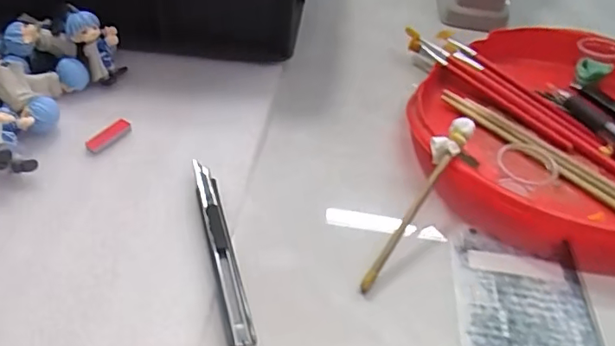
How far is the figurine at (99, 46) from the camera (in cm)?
45.1
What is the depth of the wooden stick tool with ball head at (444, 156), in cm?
35.3
